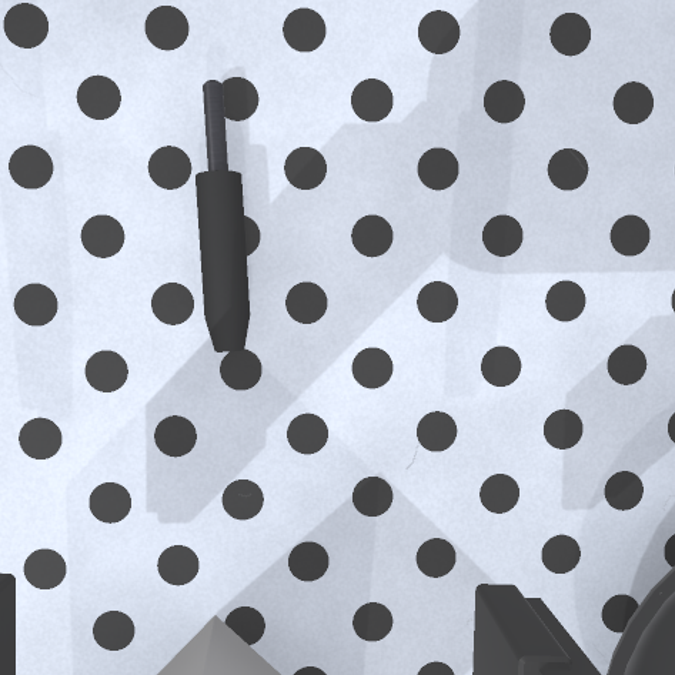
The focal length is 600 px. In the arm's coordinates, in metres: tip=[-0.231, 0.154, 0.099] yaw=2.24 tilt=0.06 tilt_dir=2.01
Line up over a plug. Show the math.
Plug: at (221, 233)
Going straight down, the gripper lands at: (253, 566)
Error right in the picture ≈ -0.007 m
Error up in the picture ≈ 0.069 m
Picture right, in the arm's axes = (cos(yaw), sin(yaw)) = (cos(2.24), sin(2.24)) = (-0.620, 0.784)
Picture up, in the arm's axes = (-sin(yaw), cos(yaw)) = (-0.784, -0.620)
Move = error right * picture right + error up * picture up = -0.007 * (-0.620, 0.784) + 0.069 * (-0.784, -0.620) = (-0.050, -0.048) m
Target = tip + move = (-0.231, 0.154) + (-0.050, -0.048) = (-0.281, 0.106) m
Distance to move = sqrt((-0.050)^2 + (-0.048)^2) = 0.069 m
Lined up before moving (within 0.02 m)? 0.069 >= 0.02, so no
